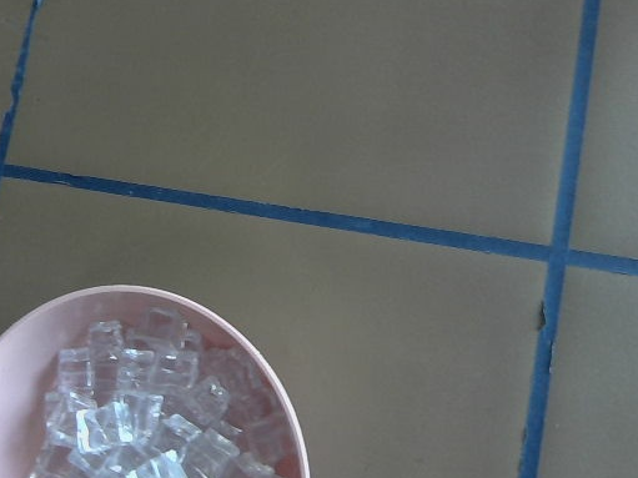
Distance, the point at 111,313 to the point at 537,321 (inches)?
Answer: 10.1 inches
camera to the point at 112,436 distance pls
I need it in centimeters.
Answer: 32.2 centimeters
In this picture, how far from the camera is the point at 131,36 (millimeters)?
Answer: 434 millimeters
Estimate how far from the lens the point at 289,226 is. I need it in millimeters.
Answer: 393 millimeters
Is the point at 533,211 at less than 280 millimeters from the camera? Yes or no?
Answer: no
